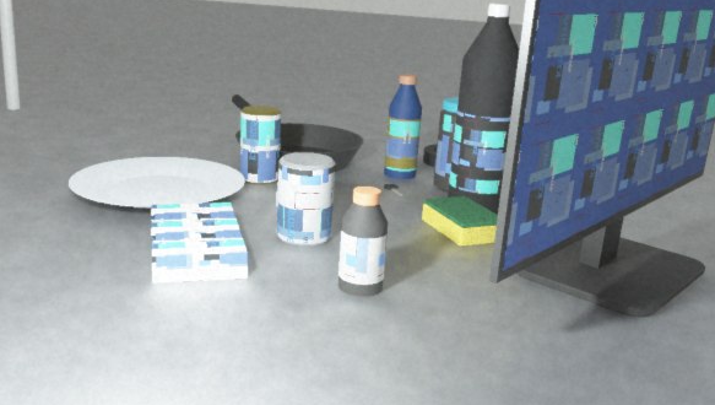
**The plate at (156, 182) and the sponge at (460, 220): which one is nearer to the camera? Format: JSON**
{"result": "sponge"}

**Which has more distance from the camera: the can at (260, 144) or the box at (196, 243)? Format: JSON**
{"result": "can"}

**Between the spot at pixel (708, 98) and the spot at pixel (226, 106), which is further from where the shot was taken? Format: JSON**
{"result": "spot at pixel (226, 106)"}

